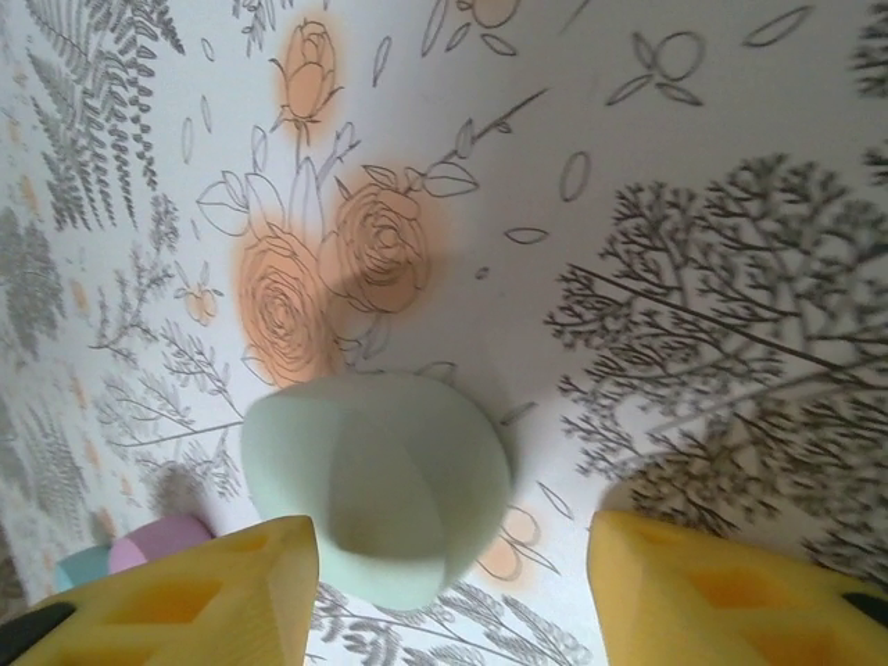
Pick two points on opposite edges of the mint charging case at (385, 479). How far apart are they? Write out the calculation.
True span ≈ 4.5 cm
Edge pixels: (295, 386), (470, 566)
Span in pixels = √((470 - 295)² + (566 - 386)²) = 251 px
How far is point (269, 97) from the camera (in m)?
0.12
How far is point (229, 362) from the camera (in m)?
0.16
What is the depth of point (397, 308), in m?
0.11
